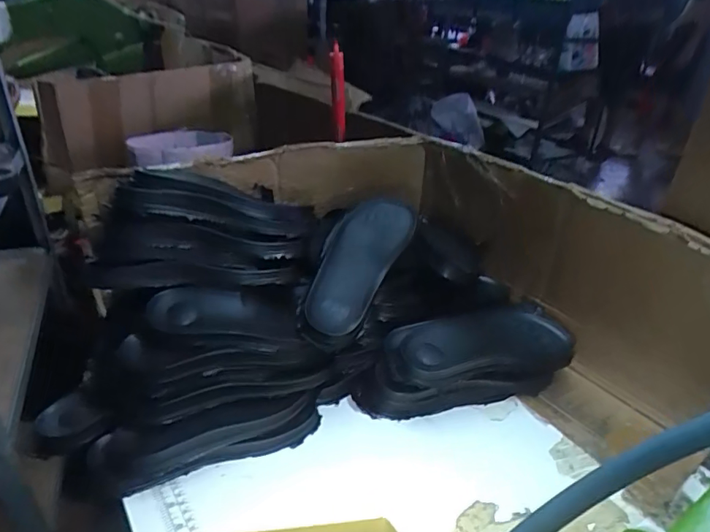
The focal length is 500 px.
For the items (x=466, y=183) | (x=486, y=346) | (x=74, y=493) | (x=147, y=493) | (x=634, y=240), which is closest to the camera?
(x=147, y=493)

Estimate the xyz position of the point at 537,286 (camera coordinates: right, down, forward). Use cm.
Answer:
(25.6, 2.8, 69.8)

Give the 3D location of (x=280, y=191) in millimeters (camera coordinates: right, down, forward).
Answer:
(-115, -116, 771)

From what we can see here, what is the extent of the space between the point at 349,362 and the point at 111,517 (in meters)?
0.820

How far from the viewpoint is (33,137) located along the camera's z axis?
1.233 m

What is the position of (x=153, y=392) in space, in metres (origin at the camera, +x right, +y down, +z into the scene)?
(-0.213, 0.133, 0.525)

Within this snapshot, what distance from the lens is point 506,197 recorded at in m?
0.687

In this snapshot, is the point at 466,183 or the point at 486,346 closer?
the point at 486,346

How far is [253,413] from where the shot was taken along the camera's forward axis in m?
0.535

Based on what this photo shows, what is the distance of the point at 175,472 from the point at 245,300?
19.1cm

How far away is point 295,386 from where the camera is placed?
0.560 meters

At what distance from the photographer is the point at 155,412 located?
518 mm

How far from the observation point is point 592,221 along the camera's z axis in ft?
1.914

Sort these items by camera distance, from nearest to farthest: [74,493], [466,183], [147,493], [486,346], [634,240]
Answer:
[147,493] → [634,240] → [486,346] → [466,183] → [74,493]

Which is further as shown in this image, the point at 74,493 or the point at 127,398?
the point at 74,493

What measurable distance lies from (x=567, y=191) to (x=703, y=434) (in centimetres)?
50.7

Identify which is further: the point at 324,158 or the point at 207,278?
the point at 324,158

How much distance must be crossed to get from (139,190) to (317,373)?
30.3 cm

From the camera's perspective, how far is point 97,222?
64.0 centimetres

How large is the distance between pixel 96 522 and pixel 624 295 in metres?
1.138

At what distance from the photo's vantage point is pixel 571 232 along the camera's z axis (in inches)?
24.29

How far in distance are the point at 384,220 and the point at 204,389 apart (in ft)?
1.043

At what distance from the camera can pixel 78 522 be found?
108.1 cm
